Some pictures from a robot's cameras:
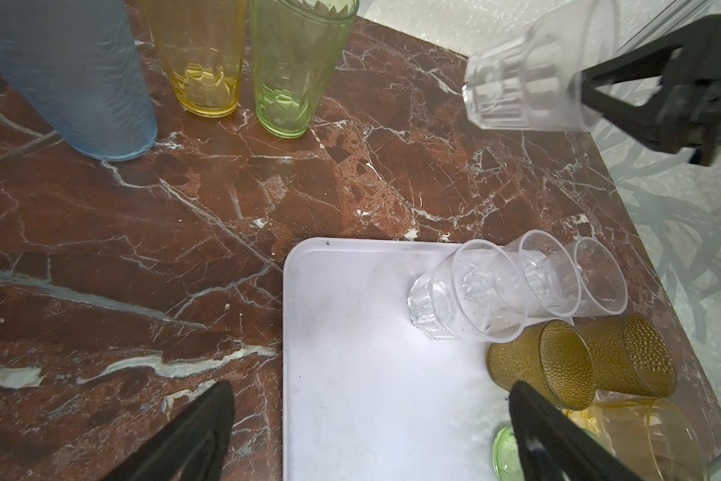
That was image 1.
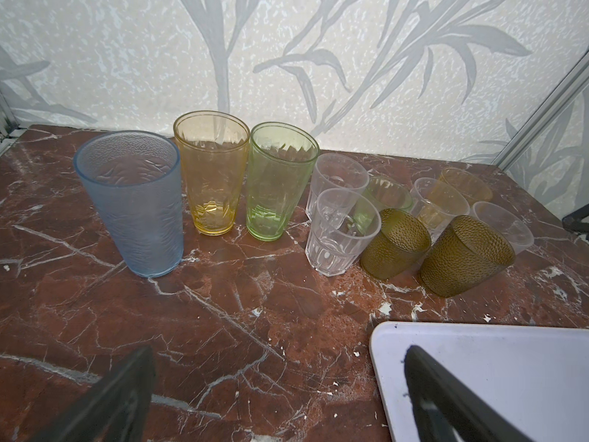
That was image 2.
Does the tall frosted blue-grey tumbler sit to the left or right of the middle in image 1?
left
